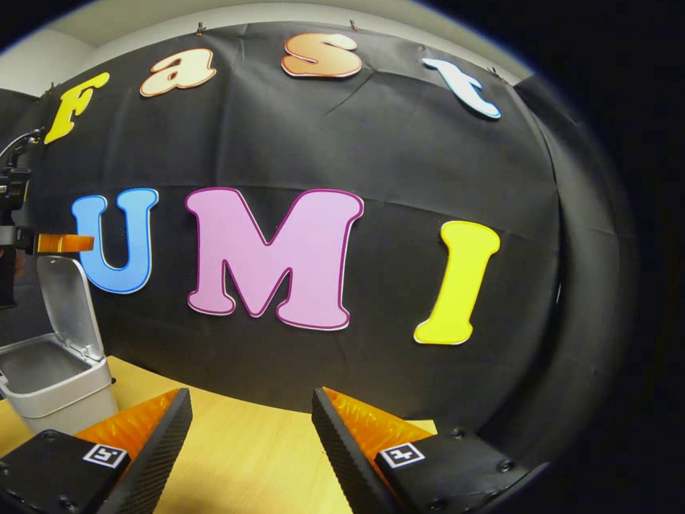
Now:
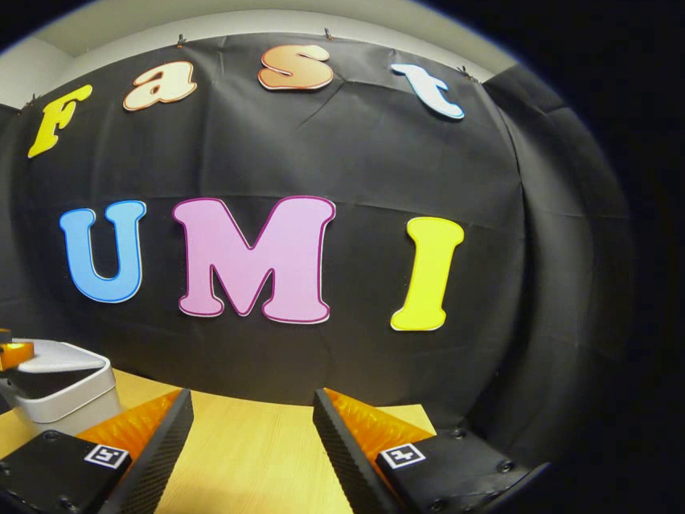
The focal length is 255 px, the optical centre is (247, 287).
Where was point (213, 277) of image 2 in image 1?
[225, 273]
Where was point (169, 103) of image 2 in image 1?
[186, 89]
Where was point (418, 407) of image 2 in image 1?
[429, 423]
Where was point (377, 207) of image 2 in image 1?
[409, 207]
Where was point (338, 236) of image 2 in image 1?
[364, 236]
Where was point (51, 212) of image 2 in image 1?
[64, 199]
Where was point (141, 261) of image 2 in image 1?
[151, 252]
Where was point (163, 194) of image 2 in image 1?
[177, 182]
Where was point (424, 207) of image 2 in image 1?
[460, 210]
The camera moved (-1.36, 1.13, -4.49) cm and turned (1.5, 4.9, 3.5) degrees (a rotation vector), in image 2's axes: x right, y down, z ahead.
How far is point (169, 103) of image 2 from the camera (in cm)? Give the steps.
Same point in image 1: (186, 89)
Lens distortion: too large to triangulate
Estimated depth ≈ 46.0 cm
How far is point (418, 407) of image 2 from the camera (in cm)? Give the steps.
Same point in image 1: (429, 423)
Lens distortion: too large to triangulate
Estimated depth ≈ 55.4 cm
